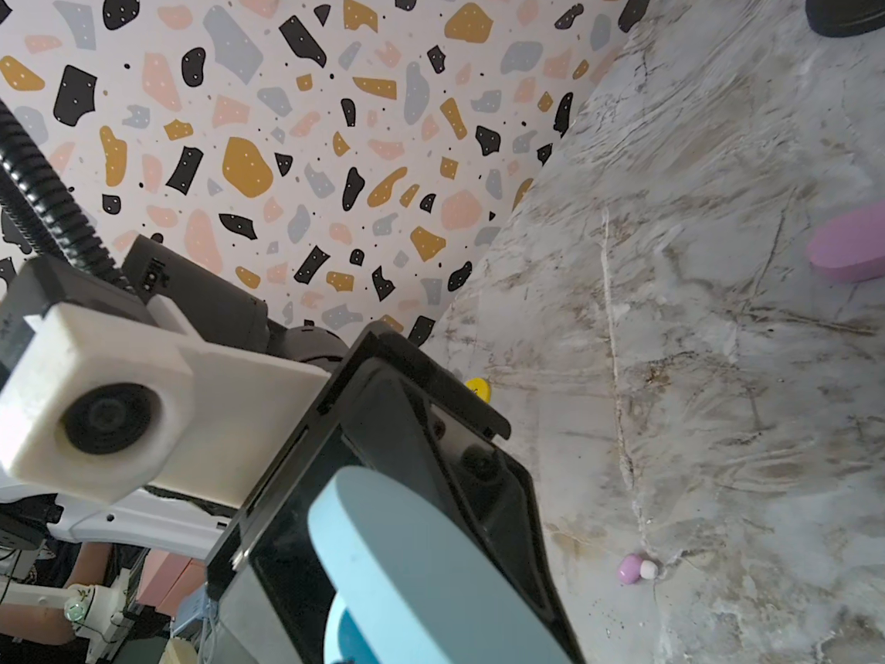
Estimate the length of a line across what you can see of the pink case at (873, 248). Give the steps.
Physical span ~ 4.4 cm
Edges: (860, 208), (883, 276)
Apparent span = sqrt((883 - 860)**2 + (276 - 208)**2) = 72 px
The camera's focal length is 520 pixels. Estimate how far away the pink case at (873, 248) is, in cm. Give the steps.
Depth = focal length * physical span / apparent span = 520 * 4.4 / 72 = 31.8 cm
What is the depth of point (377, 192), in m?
0.697
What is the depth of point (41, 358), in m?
0.105
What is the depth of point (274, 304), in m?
0.716
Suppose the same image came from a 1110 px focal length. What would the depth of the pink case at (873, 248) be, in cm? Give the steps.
Depth = focal length * physical span / apparent span = 1110 * 4.4 / 72 = 67.8 cm
